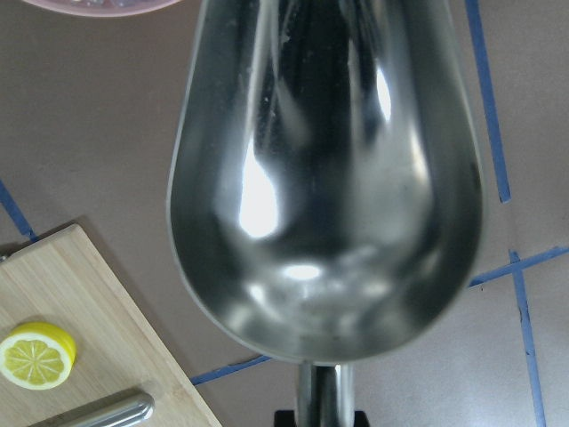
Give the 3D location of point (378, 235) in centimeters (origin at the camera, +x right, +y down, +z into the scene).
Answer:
(2.9, 0.7, 12.9)

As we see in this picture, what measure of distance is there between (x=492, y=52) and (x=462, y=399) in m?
0.359

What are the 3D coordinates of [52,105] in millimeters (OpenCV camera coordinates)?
(-175, -80, 308)

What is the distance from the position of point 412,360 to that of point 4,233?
1.304 feet

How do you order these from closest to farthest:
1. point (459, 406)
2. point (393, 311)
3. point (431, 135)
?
point (393, 311), point (431, 135), point (459, 406)

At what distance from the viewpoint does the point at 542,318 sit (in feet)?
1.395

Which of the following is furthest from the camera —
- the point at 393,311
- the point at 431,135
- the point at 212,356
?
the point at 212,356

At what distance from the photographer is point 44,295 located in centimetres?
34.1

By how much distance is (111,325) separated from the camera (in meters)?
0.358

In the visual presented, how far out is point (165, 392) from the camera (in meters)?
0.387

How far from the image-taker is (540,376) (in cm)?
45.3

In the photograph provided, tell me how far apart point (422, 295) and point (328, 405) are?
0.043m

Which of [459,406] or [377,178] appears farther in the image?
[459,406]

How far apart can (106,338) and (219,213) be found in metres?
0.291

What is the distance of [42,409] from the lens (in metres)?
0.377

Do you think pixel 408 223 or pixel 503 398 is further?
pixel 503 398

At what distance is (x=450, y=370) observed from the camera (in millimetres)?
437

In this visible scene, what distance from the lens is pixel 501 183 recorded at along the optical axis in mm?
369

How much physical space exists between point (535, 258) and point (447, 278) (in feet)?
1.068

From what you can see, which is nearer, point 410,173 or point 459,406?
point 410,173

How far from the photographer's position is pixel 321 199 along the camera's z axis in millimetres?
132

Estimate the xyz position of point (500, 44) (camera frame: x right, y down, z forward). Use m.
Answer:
(0.173, -0.135, 0.329)

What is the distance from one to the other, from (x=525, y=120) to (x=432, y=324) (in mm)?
294
